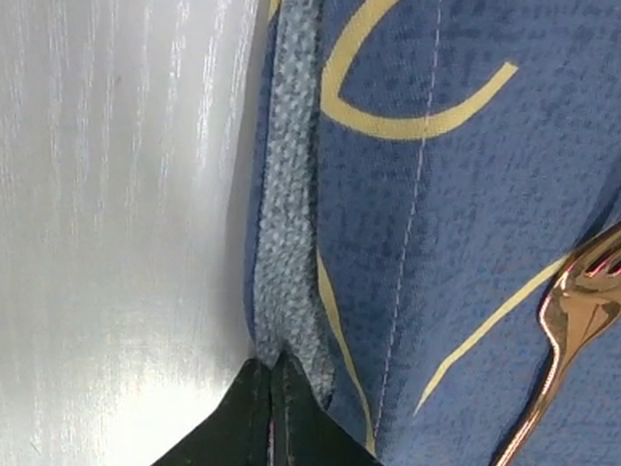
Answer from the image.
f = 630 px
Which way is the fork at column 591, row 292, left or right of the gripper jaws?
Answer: Right
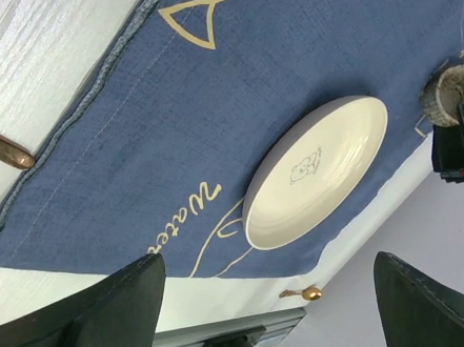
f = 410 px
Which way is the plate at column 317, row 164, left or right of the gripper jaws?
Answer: Right
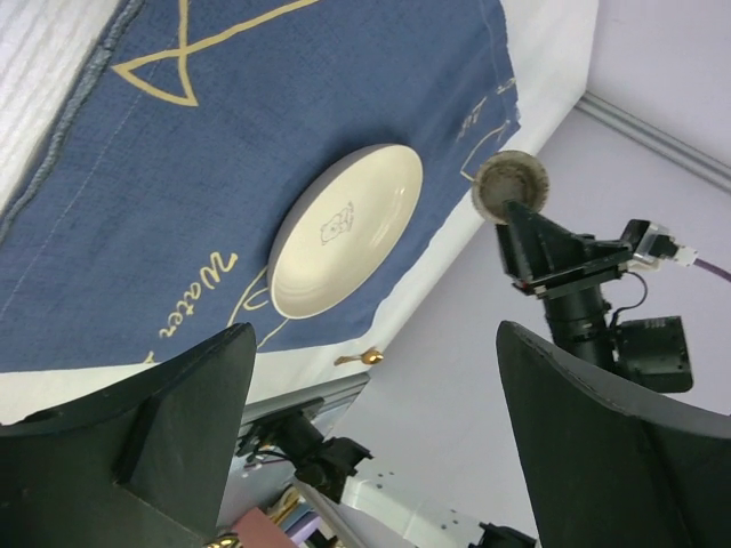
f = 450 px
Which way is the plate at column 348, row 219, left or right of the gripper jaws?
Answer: Left
